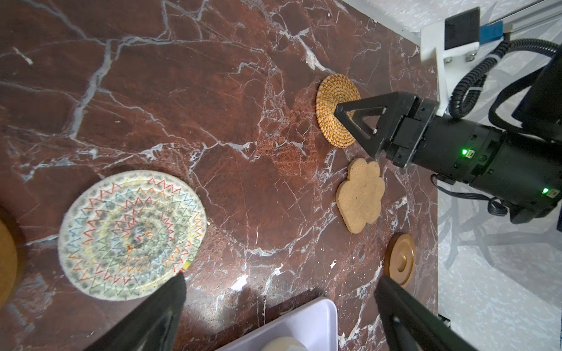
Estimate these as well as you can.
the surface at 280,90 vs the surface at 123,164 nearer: the surface at 123,164
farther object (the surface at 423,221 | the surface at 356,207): the surface at 423,221
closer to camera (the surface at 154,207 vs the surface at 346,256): the surface at 154,207
